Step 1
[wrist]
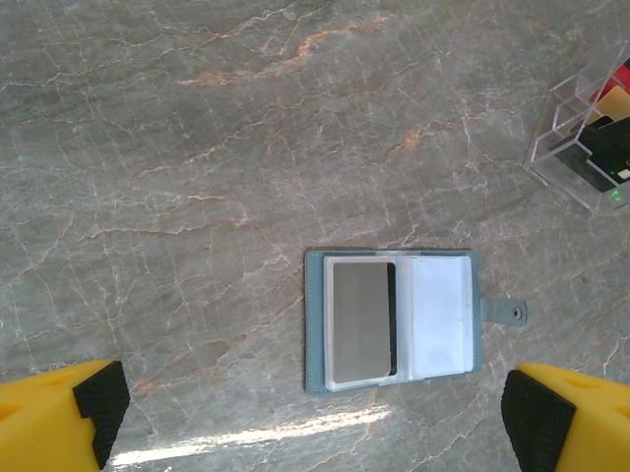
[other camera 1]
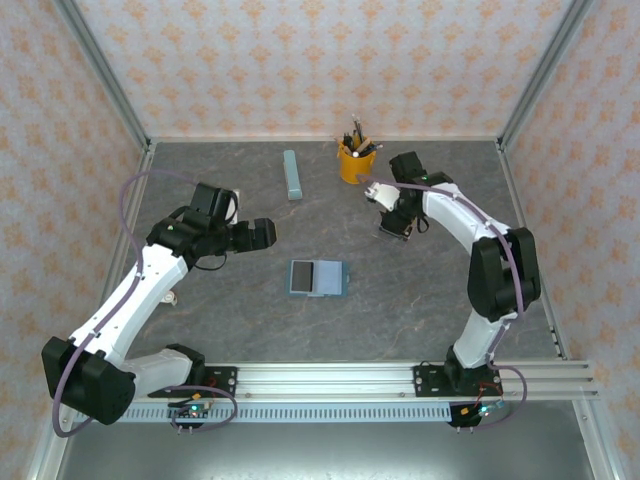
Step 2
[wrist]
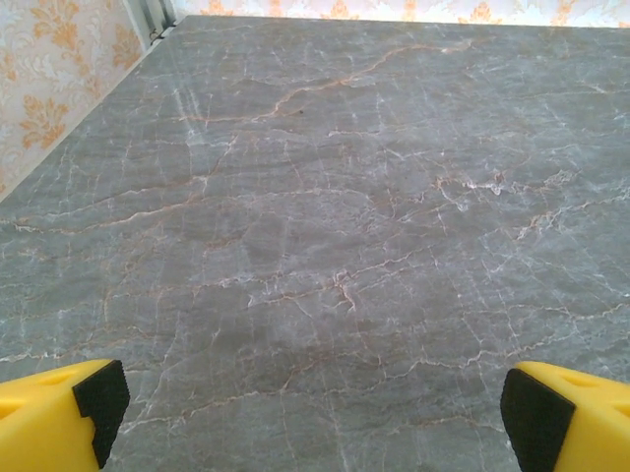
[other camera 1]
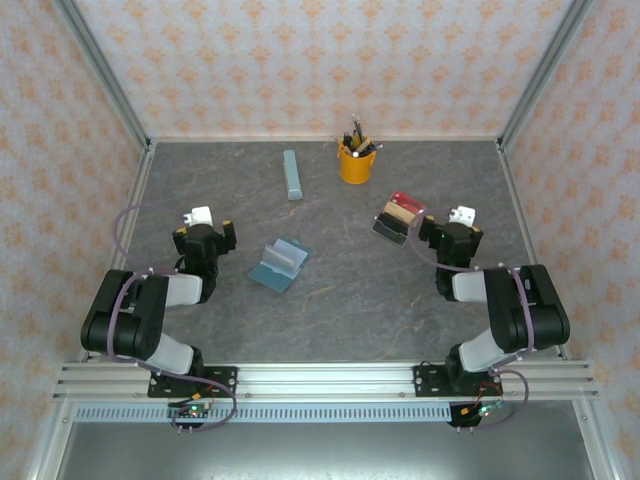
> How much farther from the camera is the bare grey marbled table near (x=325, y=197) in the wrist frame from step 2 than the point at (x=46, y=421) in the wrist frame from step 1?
15.9 centimeters.
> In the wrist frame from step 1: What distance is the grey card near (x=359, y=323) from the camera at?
28.6 centimeters.
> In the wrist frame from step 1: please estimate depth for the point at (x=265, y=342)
27.1 centimeters.
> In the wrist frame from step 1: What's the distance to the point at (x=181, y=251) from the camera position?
25.6 centimeters.
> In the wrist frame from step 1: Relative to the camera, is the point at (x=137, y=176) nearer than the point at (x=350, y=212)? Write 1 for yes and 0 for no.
1
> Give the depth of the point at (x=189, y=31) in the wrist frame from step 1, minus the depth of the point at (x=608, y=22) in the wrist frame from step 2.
-7.9 centimeters.
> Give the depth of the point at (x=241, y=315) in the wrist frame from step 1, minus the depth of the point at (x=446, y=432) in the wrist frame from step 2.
12.2 centimeters.
